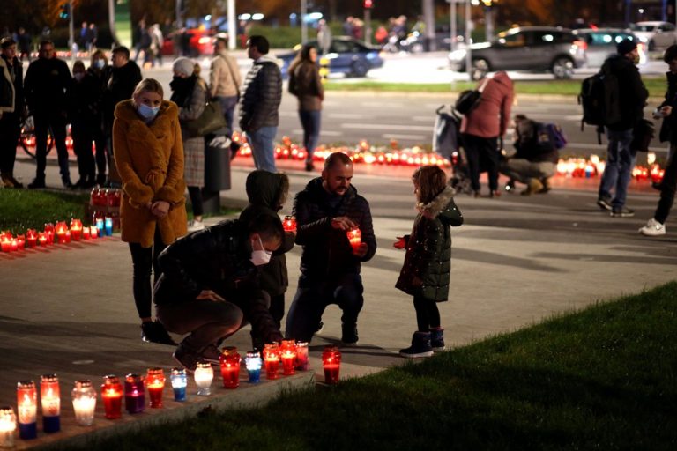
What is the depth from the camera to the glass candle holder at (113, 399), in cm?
713.3
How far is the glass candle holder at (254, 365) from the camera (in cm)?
790.2
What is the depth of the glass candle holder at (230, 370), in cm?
775.0
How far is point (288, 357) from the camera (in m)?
8.148
